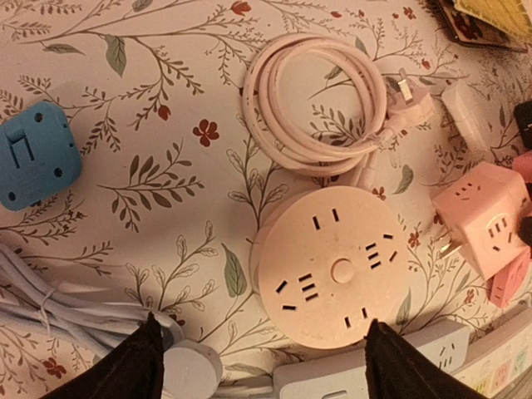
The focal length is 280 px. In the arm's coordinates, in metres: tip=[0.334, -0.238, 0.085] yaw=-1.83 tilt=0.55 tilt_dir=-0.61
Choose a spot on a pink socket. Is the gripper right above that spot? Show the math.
Pink socket: at (480, 208)
Spot straight below the gripper: (238, 285)
Offset right in the picture ≈ 0.150 m
Offset up in the picture ≈ 0.047 m
Picture right, in the arm's axes = (cos(yaw), sin(yaw)) = (cos(-1.83), sin(-1.83)) = (-0.256, -0.967)
Picture up, in the arm's axes = (-sin(yaw), cos(yaw)) = (0.967, -0.256)
Move = offset right × picture right + offset up × picture up = 0.150 × (-0.256, -0.967) + 0.047 × (0.967, -0.256) = (0.007, -0.157) m
Goal = tip + move = (0.334, -0.238) + (0.007, -0.157) = (0.341, -0.395) m
Length of the move = √(0.007² + (-0.157)²) = 0.157 m
Lined up (within 0.02 m)? 0.157 ≥ 0.02, so no
